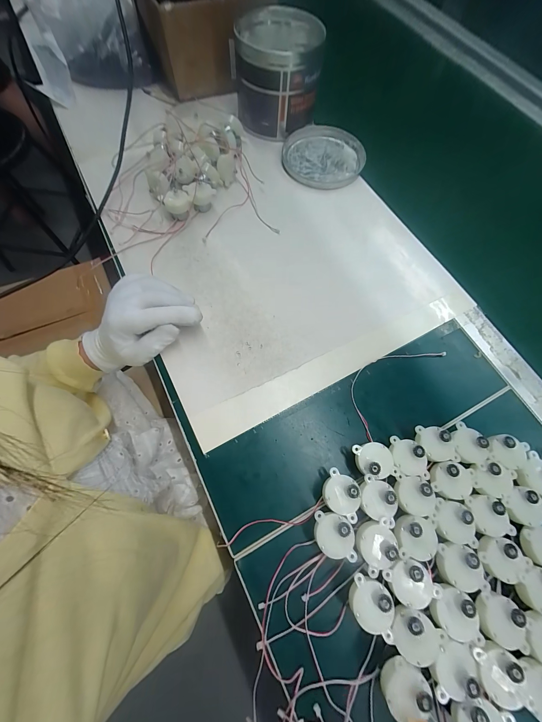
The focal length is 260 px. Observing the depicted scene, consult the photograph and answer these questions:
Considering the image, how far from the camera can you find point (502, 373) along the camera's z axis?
1.016ft

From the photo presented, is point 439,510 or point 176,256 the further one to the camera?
point 176,256

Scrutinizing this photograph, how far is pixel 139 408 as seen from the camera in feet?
1.273

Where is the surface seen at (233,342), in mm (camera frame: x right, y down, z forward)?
(-43, -22, 306)

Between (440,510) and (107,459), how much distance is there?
1.006ft

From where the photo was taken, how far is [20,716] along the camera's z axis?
0.398ft

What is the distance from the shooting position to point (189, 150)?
343 mm

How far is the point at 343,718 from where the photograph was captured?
0.193 m

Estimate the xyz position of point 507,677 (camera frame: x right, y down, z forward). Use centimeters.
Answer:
(17.1, 22.8, 18.9)

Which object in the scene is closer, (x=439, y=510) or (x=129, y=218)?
(x=439, y=510)

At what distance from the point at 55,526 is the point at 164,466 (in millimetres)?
180

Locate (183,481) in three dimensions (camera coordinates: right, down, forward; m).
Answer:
(-0.112, 0.154, 0.335)

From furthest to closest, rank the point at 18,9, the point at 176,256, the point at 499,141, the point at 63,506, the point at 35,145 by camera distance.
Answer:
the point at 35,145 → the point at 499,141 → the point at 18,9 → the point at 176,256 → the point at 63,506

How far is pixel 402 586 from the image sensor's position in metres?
0.211

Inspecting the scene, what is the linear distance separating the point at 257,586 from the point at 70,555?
0.148 m

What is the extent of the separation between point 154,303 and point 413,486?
1.016ft

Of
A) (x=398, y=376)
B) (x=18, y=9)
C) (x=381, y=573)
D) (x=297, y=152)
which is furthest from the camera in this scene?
(x=18, y=9)

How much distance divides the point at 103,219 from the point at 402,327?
1.380 feet

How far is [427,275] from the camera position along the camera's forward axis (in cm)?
34.9

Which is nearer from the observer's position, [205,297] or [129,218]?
[205,297]

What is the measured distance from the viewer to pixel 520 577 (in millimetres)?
215

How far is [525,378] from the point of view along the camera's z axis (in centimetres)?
30.8

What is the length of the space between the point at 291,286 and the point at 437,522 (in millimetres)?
289
